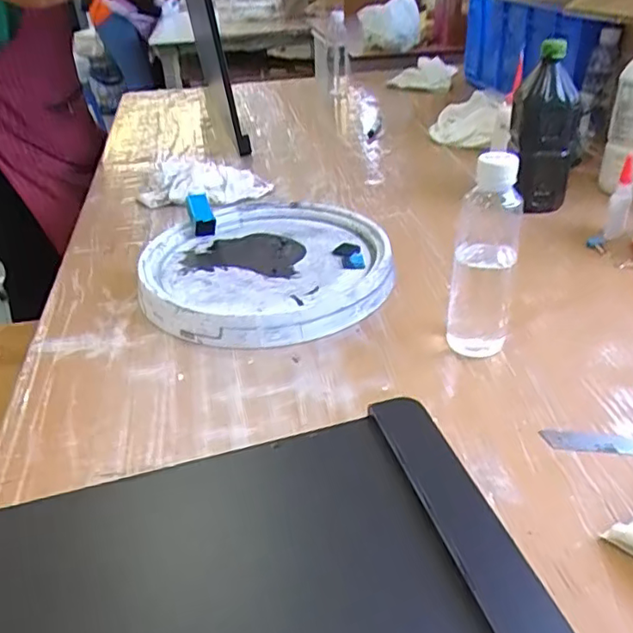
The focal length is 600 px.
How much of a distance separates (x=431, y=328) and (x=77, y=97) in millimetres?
939

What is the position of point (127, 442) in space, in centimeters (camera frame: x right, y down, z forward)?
(-15.9, 10.6, 50.2)

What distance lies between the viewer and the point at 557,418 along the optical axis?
50.7 cm

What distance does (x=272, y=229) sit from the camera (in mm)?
795

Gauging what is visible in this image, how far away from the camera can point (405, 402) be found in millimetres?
494

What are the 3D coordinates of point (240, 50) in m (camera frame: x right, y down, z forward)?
(-0.312, -1.091, 2.444)

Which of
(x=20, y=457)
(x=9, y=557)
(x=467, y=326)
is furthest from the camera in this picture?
(x=467, y=326)

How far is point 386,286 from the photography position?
26.04 inches

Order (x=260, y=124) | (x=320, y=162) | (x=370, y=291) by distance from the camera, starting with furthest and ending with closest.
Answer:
(x=260, y=124) → (x=320, y=162) → (x=370, y=291)

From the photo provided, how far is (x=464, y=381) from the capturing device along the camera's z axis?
1.815 ft

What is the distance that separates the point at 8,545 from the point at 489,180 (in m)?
0.466

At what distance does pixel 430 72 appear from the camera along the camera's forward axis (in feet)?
5.177

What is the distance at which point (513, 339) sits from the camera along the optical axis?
0.585m

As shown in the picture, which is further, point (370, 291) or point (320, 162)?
point (320, 162)

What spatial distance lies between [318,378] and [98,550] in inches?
9.11

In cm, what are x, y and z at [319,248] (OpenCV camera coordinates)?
(0.4, -8.3, 73.5)

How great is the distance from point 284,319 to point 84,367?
20.1 cm

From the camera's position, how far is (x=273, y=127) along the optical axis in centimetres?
126.9

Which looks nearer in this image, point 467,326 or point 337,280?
point 467,326

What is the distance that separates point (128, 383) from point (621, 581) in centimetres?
43.2

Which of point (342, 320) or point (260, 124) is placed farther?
point (260, 124)

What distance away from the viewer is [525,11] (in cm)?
122.0

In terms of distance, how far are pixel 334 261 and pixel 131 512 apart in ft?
1.228
